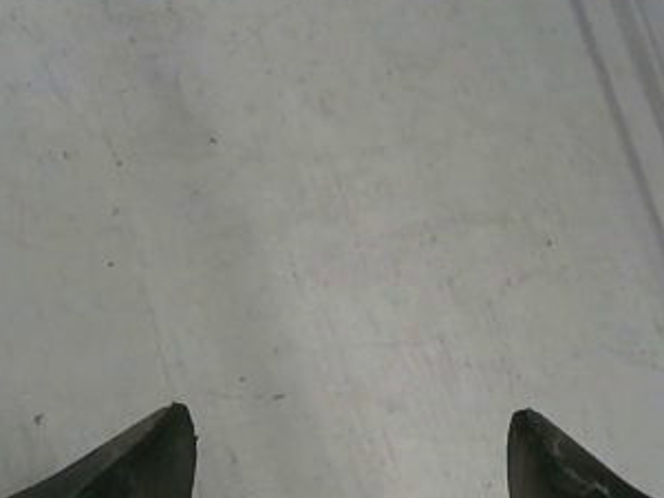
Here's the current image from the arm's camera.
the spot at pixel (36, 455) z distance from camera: 7 inches
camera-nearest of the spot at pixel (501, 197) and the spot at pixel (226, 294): The spot at pixel (226, 294)
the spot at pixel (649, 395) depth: 11 inches
